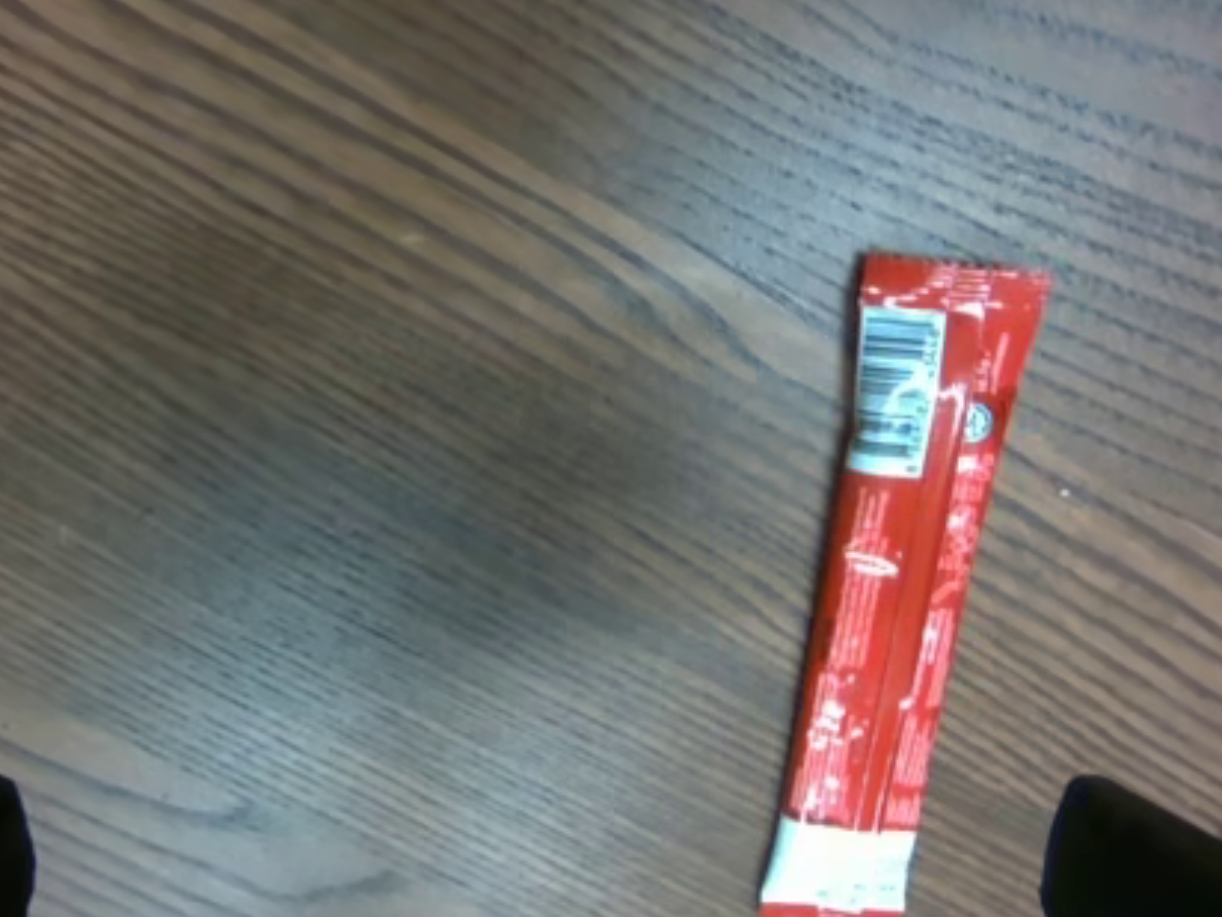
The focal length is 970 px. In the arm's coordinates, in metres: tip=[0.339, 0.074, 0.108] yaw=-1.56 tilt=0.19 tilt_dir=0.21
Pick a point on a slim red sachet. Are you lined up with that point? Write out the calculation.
Slim red sachet: pixel (950, 313)
Where the gripper would land: (540, 500)
Error right in the picture ≈ 0.079 m
Error up in the picture ≈ 0.042 m
Picture right, in the arm's axes = (cos(yaw), sin(yaw)) = (cos(-1.56), sin(-1.56)) = (0.011, -1.000)
Picture up, in the arm's axes = (-sin(yaw), cos(yaw)) = (1.000, 0.011)
Move = error right * picture right + error up * picture up = 0.079 * (0.011, -1.000) + 0.042 * (1.000, 0.011) = (0.043, -0.079) m
Target = tip + move = (0.339, 0.074) + (0.043, -0.079) = (0.382, -0.005) m
Length of the move = sqrt(0.043^2 + (-0.079)^2) = 0.090 m
Lined up (within 0.02 m)? 0.090 >= 0.02, so no
